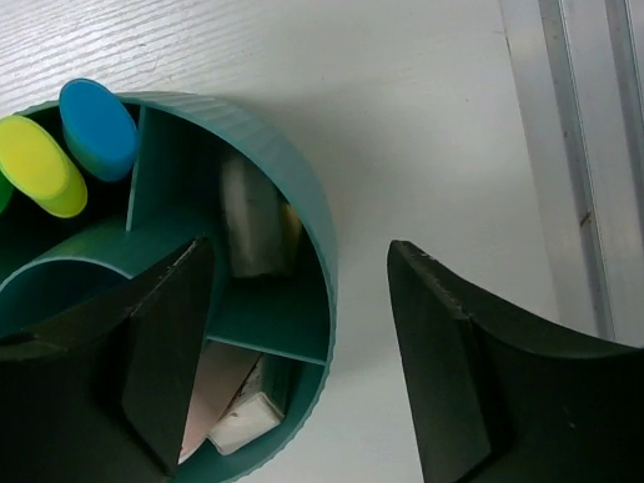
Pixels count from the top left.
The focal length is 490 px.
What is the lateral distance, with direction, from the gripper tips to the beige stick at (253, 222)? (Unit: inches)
Left 0.7 inches
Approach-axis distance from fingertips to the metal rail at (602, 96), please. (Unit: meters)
About 0.111 meters
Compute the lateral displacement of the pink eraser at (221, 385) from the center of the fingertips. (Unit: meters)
Left 0.028 meters
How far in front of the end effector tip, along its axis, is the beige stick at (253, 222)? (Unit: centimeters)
About 3.3 centimeters
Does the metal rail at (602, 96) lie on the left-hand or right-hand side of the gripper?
Right
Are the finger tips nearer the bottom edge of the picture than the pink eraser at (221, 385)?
No
